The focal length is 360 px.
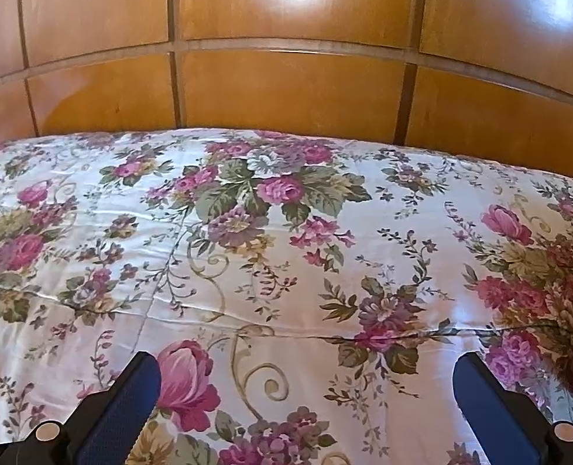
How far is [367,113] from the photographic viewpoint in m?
0.569

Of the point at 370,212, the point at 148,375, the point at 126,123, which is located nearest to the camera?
the point at 148,375

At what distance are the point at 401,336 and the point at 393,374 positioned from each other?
33mm

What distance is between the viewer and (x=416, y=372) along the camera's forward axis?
8.54 inches

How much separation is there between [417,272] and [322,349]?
11.6cm

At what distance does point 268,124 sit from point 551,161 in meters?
0.531

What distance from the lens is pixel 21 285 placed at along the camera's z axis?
0.275m

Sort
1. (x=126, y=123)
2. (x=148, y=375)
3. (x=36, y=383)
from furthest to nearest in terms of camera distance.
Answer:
(x=126, y=123)
(x=36, y=383)
(x=148, y=375)

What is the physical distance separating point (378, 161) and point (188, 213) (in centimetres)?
24.7

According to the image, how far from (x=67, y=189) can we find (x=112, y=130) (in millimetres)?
290

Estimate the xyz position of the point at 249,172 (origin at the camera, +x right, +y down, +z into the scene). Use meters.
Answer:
(-0.045, -0.073, 0.430)

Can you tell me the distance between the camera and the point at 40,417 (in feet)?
0.579

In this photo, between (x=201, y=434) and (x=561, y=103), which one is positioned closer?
(x=201, y=434)

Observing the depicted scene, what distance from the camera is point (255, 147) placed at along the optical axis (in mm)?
473

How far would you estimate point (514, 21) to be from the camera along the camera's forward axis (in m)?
0.414

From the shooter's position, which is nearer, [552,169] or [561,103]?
[561,103]

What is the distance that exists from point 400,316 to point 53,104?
2.563 feet

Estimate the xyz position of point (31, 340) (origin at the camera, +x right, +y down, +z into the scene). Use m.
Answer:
(-0.205, 0.081, 0.226)

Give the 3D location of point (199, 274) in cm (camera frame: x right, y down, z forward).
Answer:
(-7.4, 3.5, 30.2)

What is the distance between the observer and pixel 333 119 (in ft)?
1.925

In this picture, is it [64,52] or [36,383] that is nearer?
[36,383]

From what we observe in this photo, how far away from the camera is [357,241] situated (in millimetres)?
335

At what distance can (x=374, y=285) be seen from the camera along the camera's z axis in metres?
0.287
